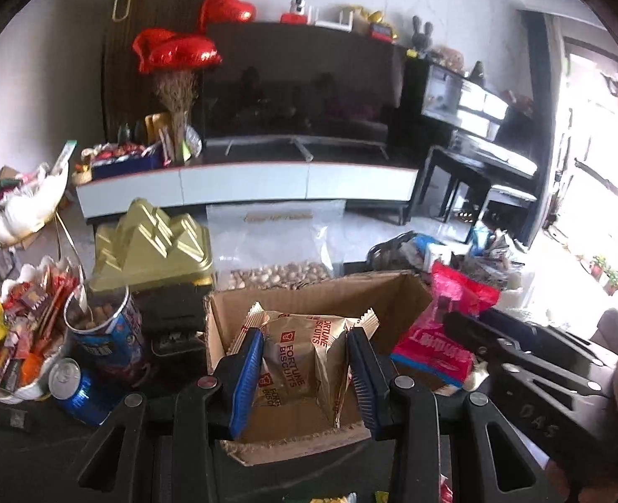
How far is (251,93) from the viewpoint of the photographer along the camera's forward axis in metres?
1.203

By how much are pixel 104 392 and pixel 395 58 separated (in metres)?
1.855

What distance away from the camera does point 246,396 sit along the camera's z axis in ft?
0.252

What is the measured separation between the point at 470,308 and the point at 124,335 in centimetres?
32.8

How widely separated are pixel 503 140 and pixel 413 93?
97.8cm

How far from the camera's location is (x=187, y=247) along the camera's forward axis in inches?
13.18

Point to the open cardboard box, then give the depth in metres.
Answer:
(391, 294), 0.309 metres

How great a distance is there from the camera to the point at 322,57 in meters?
1.138

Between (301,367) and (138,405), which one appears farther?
(301,367)

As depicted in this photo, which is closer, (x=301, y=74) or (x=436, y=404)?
(x=436, y=404)

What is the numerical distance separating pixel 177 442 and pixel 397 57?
5.862 ft

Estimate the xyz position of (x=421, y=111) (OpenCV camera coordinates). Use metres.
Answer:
(0.685, -0.867, 1.299)

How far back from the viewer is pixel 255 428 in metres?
0.248

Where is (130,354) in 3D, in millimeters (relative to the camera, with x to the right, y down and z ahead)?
(-215, 120, 235)

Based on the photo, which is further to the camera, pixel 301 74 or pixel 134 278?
pixel 301 74

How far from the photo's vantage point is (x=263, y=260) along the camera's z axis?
397mm

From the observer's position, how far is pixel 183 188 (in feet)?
3.750

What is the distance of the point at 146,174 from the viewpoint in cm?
103.2
